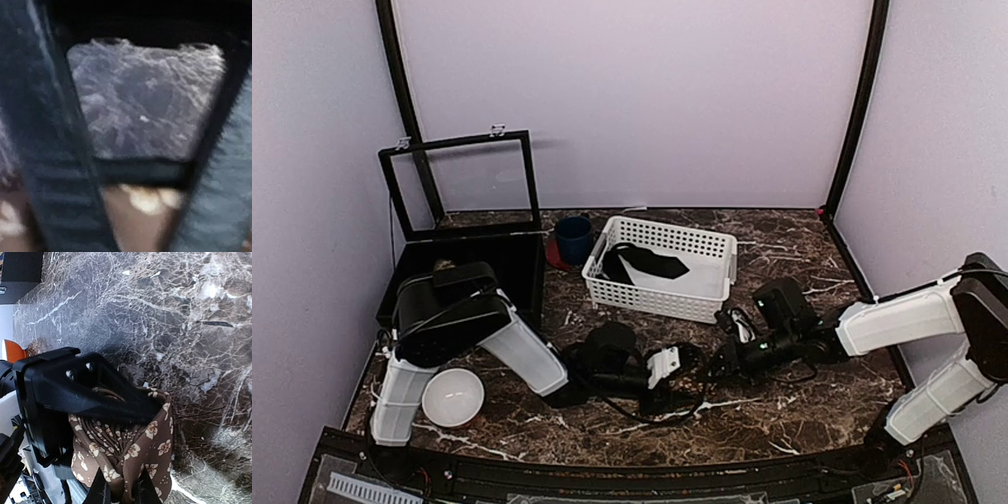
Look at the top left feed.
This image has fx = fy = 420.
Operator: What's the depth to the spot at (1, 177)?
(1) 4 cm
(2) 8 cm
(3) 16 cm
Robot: (3) 16 cm
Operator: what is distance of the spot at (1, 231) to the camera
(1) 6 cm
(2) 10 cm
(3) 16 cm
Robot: (1) 6 cm
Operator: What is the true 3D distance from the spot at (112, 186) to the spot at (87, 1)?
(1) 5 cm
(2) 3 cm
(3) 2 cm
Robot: (2) 3 cm
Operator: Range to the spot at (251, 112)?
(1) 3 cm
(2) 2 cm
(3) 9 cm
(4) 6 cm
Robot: (4) 6 cm
